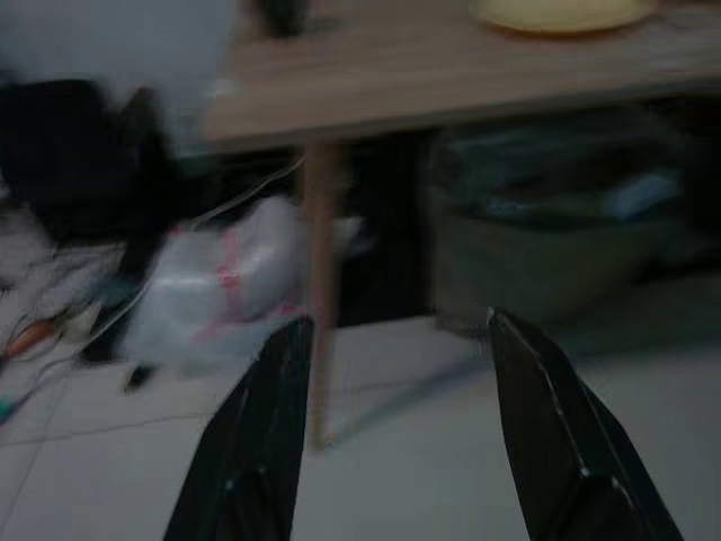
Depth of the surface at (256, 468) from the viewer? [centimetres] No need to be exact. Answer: Looks like 7 centimetres.
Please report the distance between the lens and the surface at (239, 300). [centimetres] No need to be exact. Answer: It's about 95 centimetres away.
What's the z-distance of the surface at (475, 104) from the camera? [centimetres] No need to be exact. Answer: Estimated at 42 centimetres.
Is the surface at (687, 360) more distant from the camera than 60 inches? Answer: Nope
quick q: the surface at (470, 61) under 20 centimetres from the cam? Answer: Nope
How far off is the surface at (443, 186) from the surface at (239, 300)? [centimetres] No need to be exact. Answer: ~47 centimetres
